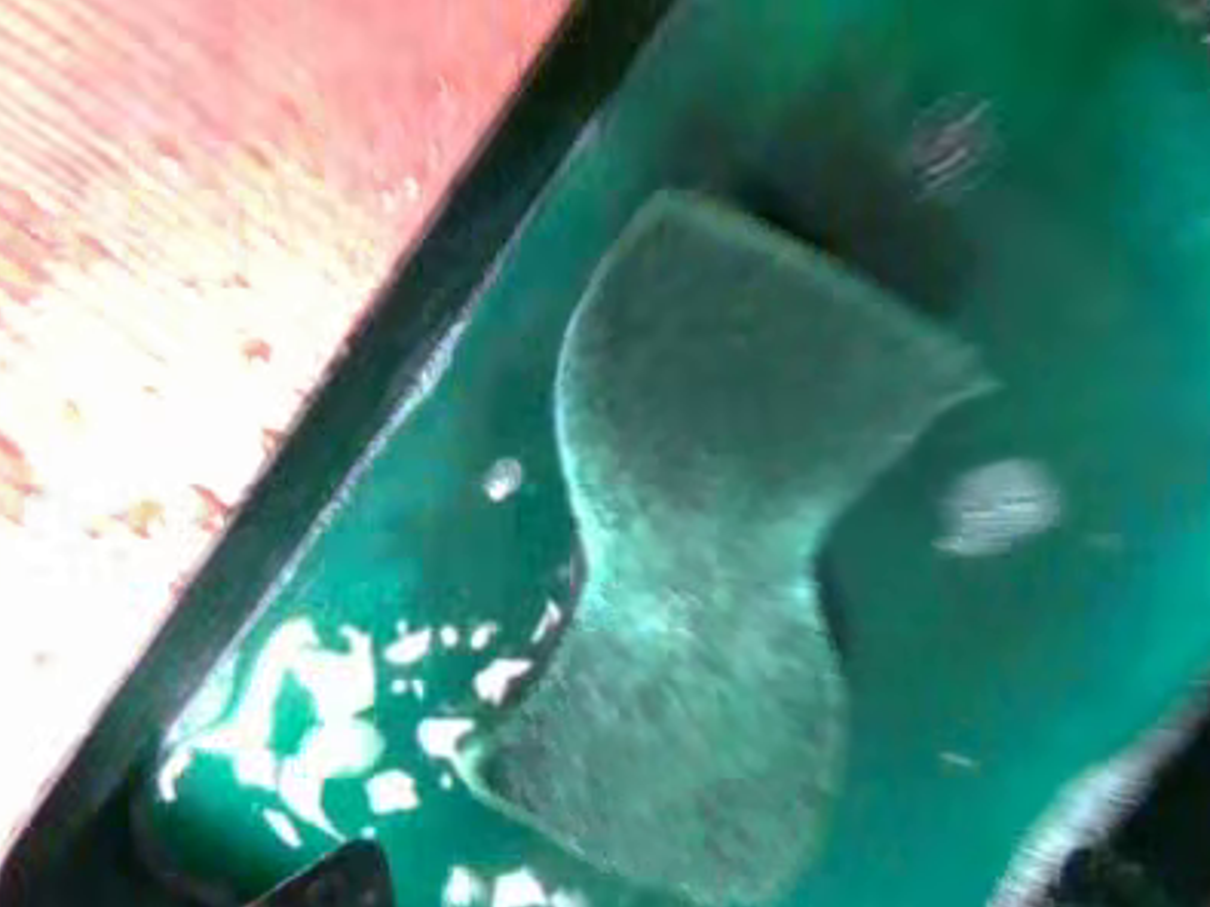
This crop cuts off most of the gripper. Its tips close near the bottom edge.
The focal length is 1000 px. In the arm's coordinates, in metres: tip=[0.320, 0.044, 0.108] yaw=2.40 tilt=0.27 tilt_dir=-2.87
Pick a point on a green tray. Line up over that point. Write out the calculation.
Green tray: pixel (1208, 332)
Where the gripper would land: (640, 594)
Gap right in the image ≈ 0.113 m
Gap up in the image ≈ 0.052 m
Image right, in the arm's axes = (cos(yaw), sin(yaw)) = (cos(2.40), sin(2.40)) = (-0.737, 0.675)
Image up, in the arm's axes = (-sin(yaw), cos(yaw)) = (-0.675, -0.737)
Move = gap right × image right + gap up × image up = 0.113 × (-0.737, 0.675) + 0.052 × (-0.675, -0.737) = (-0.118, 0.038) m
New position = tip + move = (0.320, 0.044) + (-0.118, 0.038) = (0.202, 0.082) m
Length of the move = √((-0.118)² + 0.038²) = 0.124 m
Lined up before the move (within 0.02 m)? 0.124 ≥ 0.02, so no
